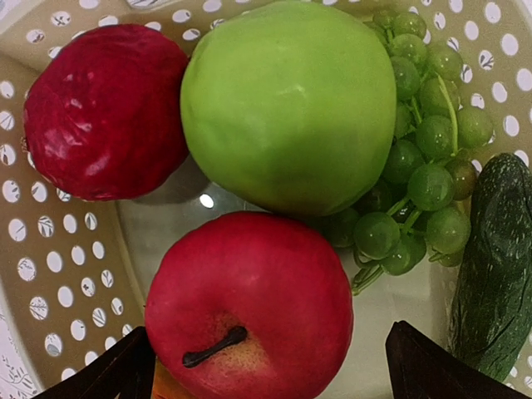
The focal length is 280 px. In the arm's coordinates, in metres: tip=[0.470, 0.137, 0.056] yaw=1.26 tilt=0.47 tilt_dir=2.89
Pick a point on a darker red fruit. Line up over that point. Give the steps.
Darker red fruit: at (102, 118)
Going straight down, the gripper lands at: (271, 343)
Offset right in the image ≈ -0.048 m
Offset up in the image ≈ 0.077 m
Image right, in the arm's axes = (cos(yaw), sin(yaw)) = (cos(1.26), sin(1.26)) = (0.306, 0.952)
Image up, in the arm's axes = (-sin(yaw), cos(yaw)) = (-0.952, 0.306)
Move = offset right × image right + offset up × image up = -0.048 × (0.306, 0.952) + 0.077 × (-0.952, 0.306) = (-0.088, -0.022) m
Goal = tip + move = (0.470, 0.137) + (-0.088, -0.022) = (0.382, 0.115) m
Length of the move = √((-0.088)² + (-0.022)²) = 0.091 m
Lined up to begin with (within 0.02 m)? 0.091 ≥ 0.02, so no
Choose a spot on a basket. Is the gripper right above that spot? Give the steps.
Basket: at (80, 261)
Going straight down, the gripper lands at: (271, 343)
Offset right in the image ≈ -0.084 m
Offset up in the image ≈ 0.027 m
Image right, in the arm's axes = (cos(yaw), sin(yaw)) = (cos(1.26), sin(1.26)) = (0.306, 0.952)
Image up, in the arm's axes = (-sin(yaw), cos(yaw)) = (-0.952, 0.306)
Move = offset right × image right + offset up × image up = -0.084 × (0.306, 0.952) + 0.027 × (-0.952, 0.306) = (-0.051, -0.072) m
Goal = tip + move = (0.470, 0.137) + (-0.051, -0.072) = (0.419, 0.065) m
Length of the move = √((-0.051)² + (-0.072)²) = 0.088 m
Lined up (within 0.02 m)? 0.088 ≥ 0.02, so no
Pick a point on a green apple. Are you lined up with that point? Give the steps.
Green apple: at (288, 100)
Going straight down, the gripper lands at: (271, 343)
Offset right in the image ≈ 0.007 m
Offset up in the image ≈ 0.077 m
Image right, in the arm's axes = (cos(yaw), sin(yaw)) = (cos(1.26), sin(1.26)) = (0.306, 0.952)
Image up, in the arm's axes = (-sin(yaw), cos(yaw)) = (-0.952, 0.306)
Move = offset right × image right + offset up × image up = 0.007 × (0.306, 0.952) + 0.077 × (-0.952, 0.306) = (-0.071, 0.030) m
Goal = tip + move = (0.470, 0.137) + (-0.071, 0.030) = (0.399, 0.167) m
Length of the move = √((-0.071)² + 0.030²) = 0.077 m
Lined up (within 0.02 m)? 0.077 ≥ 0.02, so no
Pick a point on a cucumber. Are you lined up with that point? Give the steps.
Cucumber: at (492, 302)
Going straight down, the gripper lands at: (271, 343)
Offset right in the image ≈ 0.083 m
Offset up in the image ≈ 0.012 m
Image right, in the arm's axes = (cos(yaw), sin(yaw)) = (cos(1.26), sin(1.26)) = (0.306, 0.952)
Image up, in the arm's axes = (-sin(yaw), cos(yaw)) = (-0.952, 0.306)
Move = offset right × image right + offset up × image up = 0.083 × (0.306, 0.952) + 0.012 × (-0.952, 0.306) = (0.014, 0.083) m
Goal = tip + move = (0.470, 0.137) + (0.014, 0.083) = (0.484, 0.220) m
Length of the move = √(0.014² + 0.083²) = 0.084 m
Lined up (within 0.02 m)? 0.084 ≥ 0.02, so no
